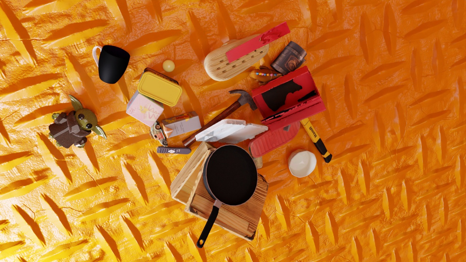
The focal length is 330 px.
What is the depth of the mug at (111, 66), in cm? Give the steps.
Opposite edges: (111, 45), (111, 84)
True size across the line of sight ≈ 12.1 cm
Apparent size = 84 - 45 = 39 px
Depth = focal length * true size / apparent size = 330 * 12.1 / 39 = 102.4 cm
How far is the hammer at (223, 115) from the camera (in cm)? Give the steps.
Opposite edges: (182, 141), (254, 101)
True size across the line of sight ≈ 29.9 cm
Apparent size = sqrt((254 - 182)^2 + (141 - 101)^2) = 82 px
Depth = focal length * true size / apparent size = 330 * 29.9 / 82 = 120.3 cm
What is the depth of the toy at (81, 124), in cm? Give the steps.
Opposite edges: (52, 114), (106, 138)
True size across the line of sight ≈ 19.0 cm
Apparent size = sqrt((106 - 52)^2 + (138 - 114)^2) = 59 px
Depth = focal length * true size / apparent size = 330 * 19.0 / 59 = 106.3 cm
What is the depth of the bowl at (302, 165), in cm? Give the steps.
Opposite edges: (288, 163), (316, 163)
True size across the line of sight ≈ 11.4 cm
Apparent size = 316 - 288 = 28 px
Depth = focal length * true size / apparent size = 330 * 11.4 / 28 = 134.4 cm
